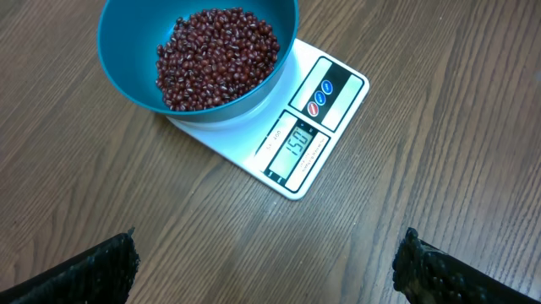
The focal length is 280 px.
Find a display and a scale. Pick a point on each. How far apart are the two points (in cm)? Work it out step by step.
Display: pixel (297, 142), depth ≈ 27.6 cm
Scale: pixel (276, 140), depth ≈ 27.7 cm
Difference in the image plane ≈ 2.1 cm
Depth difference = 27.7 − 27.6 = 0.1 cm
Straight-line distance = √(difference in the image plane² + depth difference²) = √(2.1² + 0.1²) = 2.1 cm
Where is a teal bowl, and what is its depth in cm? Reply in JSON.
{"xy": [138, 20], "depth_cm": 26.1}
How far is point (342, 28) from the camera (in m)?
0.325
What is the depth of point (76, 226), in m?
0.293
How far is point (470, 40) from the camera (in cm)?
30.5
